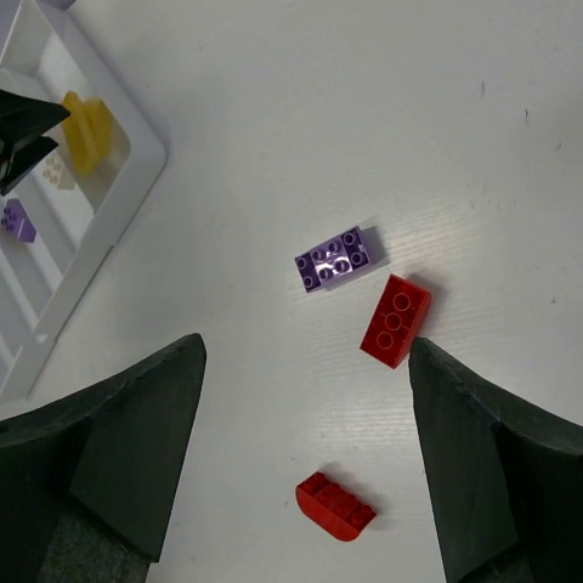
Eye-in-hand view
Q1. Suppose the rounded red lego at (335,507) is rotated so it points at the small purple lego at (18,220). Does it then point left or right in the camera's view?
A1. Left.

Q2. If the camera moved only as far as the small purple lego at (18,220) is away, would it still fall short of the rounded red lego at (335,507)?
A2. No.

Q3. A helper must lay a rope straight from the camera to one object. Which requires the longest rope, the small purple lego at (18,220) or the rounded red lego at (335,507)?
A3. The small purple lego.

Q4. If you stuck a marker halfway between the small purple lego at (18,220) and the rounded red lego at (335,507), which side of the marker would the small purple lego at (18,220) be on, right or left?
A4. Left.

